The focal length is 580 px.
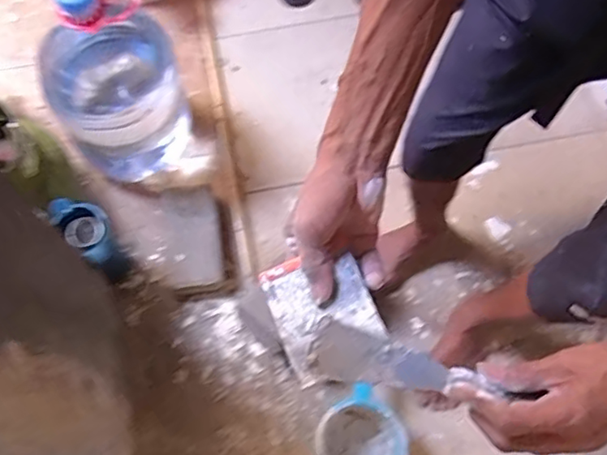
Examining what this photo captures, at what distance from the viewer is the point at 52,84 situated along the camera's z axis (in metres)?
0.97

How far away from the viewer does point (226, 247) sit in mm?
1172

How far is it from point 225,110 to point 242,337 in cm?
50.2

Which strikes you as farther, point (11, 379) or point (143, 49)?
point (143, 49)

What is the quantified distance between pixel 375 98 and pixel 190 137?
830 mm

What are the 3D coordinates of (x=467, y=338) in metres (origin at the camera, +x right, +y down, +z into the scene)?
(0.296, 0.203, 1.090)

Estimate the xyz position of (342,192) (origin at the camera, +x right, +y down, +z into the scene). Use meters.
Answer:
(0.030, -0.027, 0.459)

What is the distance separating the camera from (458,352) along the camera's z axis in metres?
1.09

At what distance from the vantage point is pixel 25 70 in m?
1.33

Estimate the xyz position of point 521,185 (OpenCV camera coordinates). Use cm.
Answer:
(47.6, -9.3, 133.6)

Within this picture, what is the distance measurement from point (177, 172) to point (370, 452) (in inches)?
26.91

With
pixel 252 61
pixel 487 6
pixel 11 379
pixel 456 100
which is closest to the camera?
pixel 11 379

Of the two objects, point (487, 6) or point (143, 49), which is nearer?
point (487, 6)

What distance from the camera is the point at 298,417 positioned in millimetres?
1081

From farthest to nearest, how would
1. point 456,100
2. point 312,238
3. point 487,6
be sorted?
point 456,100, point 487,6, point 312,238

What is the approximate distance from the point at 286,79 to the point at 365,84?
2.932 feet

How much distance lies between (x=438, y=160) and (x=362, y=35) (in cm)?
37.5

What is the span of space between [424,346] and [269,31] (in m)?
0.80

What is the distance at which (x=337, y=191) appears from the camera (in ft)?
1.50

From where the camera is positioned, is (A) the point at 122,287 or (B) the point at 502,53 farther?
(A) the point at 122,287

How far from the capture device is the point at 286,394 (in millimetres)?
1091

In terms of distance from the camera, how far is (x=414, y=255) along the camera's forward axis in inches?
46.57

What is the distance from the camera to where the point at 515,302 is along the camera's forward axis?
984 millimetres
